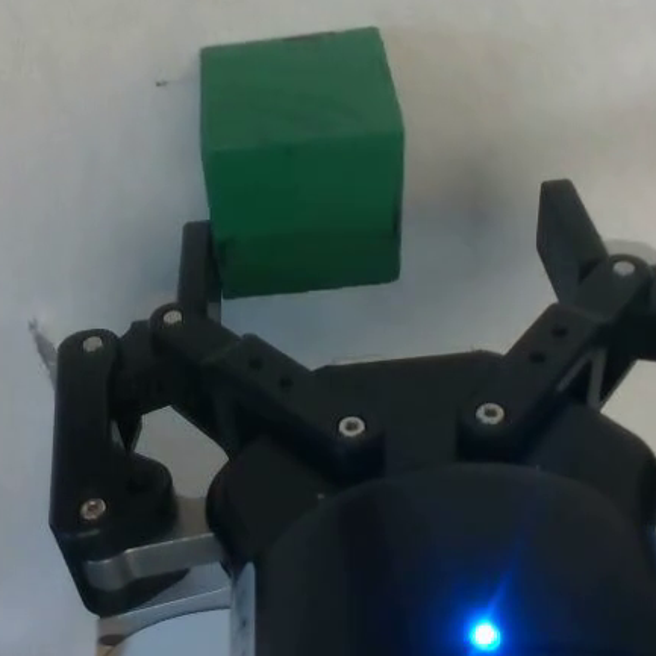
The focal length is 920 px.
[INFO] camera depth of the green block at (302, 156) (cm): 21.8
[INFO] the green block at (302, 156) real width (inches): 1.9
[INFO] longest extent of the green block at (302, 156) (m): 0.067
